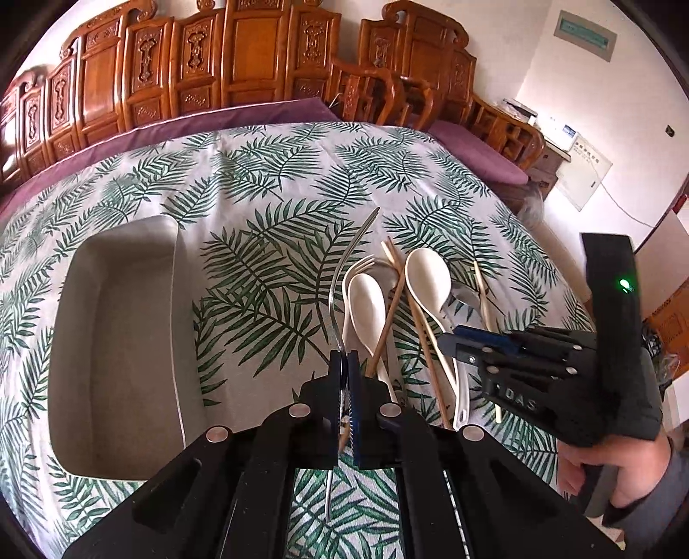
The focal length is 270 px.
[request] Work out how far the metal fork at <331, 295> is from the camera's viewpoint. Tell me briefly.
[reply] I'd estimate 0.236m.
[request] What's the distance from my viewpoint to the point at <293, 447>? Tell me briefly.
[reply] Close to 0.067m.
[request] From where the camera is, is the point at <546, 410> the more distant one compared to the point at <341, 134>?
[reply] No.
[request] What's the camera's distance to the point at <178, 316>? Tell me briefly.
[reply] The camera is 0.155m from the point at <178, 316>.
